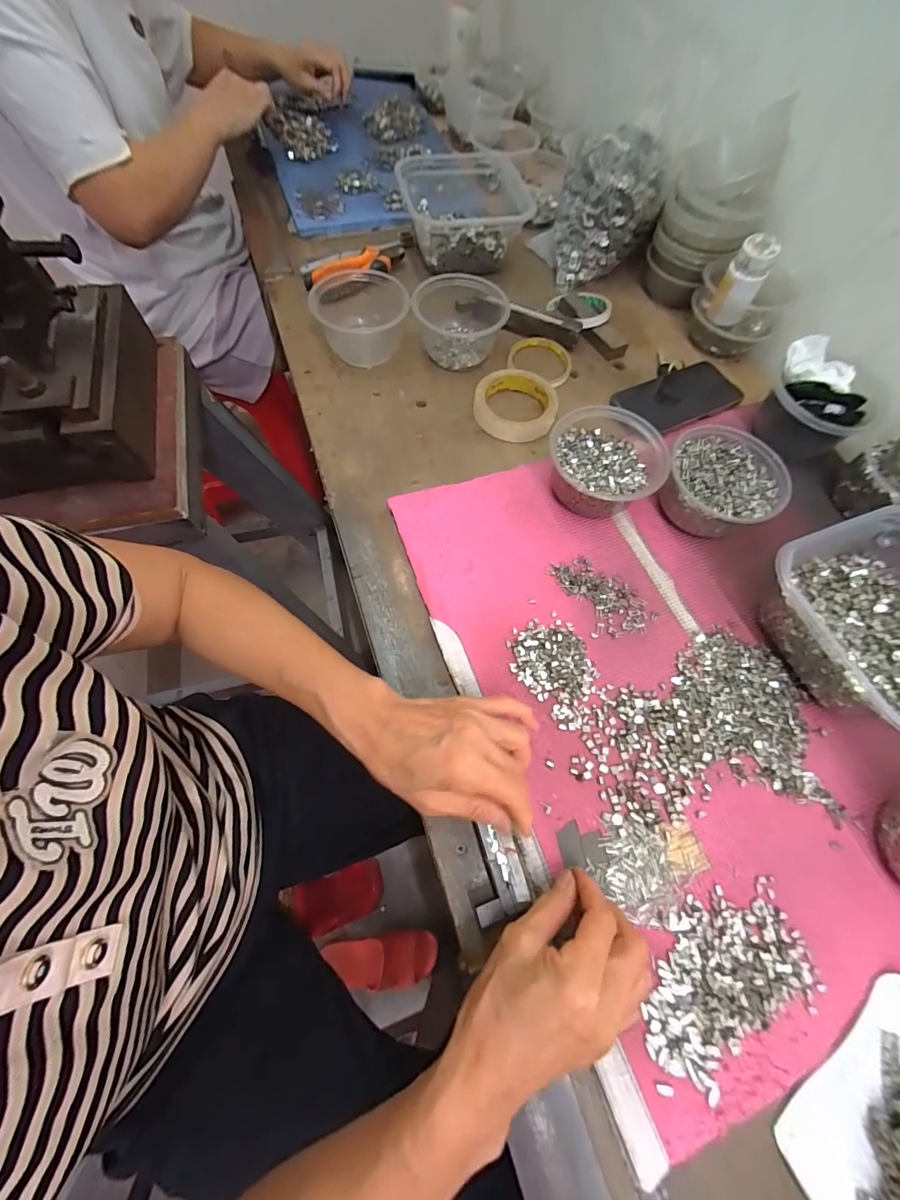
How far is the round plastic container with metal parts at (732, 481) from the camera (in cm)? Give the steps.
Endpoints: (659, 489), (792, 489)
Physical size ≈ 13.8 cm
Apparent size = 792 − 659 = 133 px
Focal length ≈ 430 px
Distance = focal length × physical size ÷ apparent size = 430 × 13.8 ÷ 133 = 44.6 cm
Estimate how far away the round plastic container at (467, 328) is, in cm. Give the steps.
Endpoints: (411, 310), (510, 310)
Physical size ≈ 12.6 cm
Apparent size = 510 − 411 = 99 px
Distance = focal length × physical size ÷ apparent size = 430 × 12.6 ÷ 99 = 54.7 cm
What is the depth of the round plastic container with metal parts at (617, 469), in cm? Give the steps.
Endpoints: (550, 459), (670, 459)
Physical size ≈ 12.4 cm
Apparent size = 670 − 550 = 120 px
Distance = focal length × physical size ÷ apparent size = 430 × 12.4 ÷ 120 = 44.4 cm
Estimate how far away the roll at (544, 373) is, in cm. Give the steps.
Endpoints: (511, 347), (571, 373)
Physical size ≈ 8.7 cm
Apparent size = √((571 − 511)² + (373 − 347)²) = 65 px
Distance = focal length × physical size ÷ apparent size = 430 × 8.7 ÷ 65 = 57.6 cm
